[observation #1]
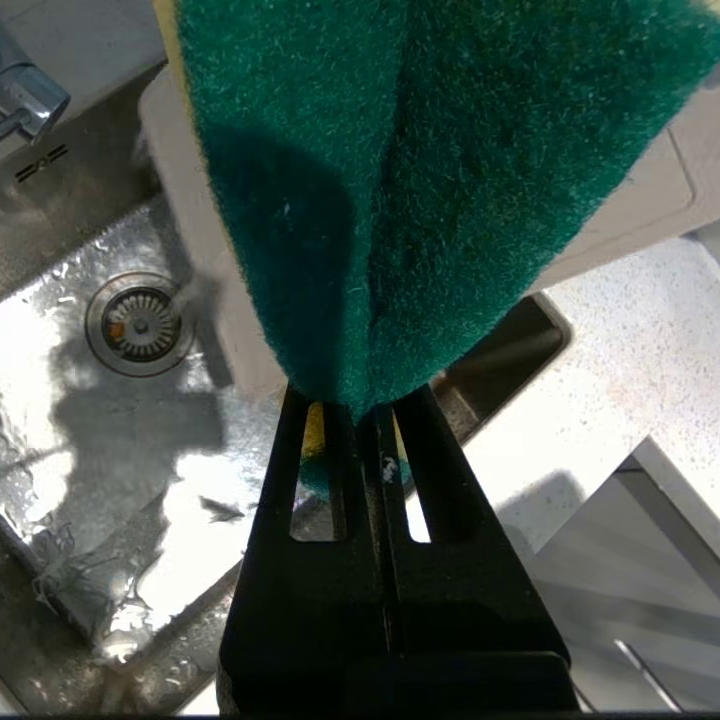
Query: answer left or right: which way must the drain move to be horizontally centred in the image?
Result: right
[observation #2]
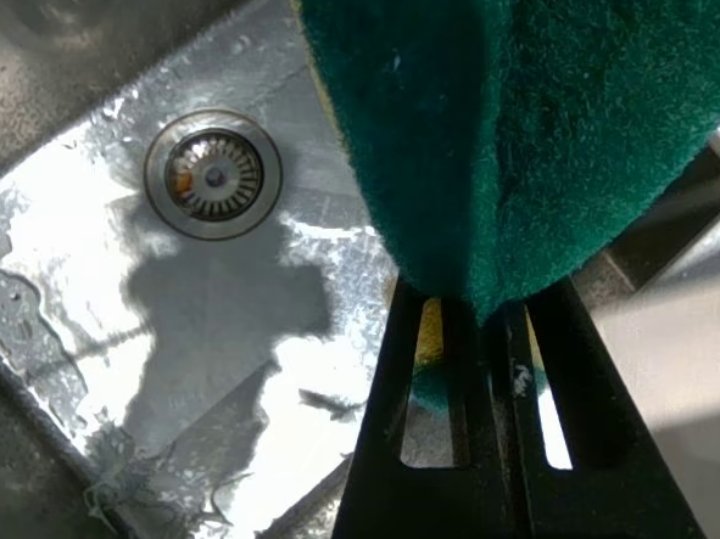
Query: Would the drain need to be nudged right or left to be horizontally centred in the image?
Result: right
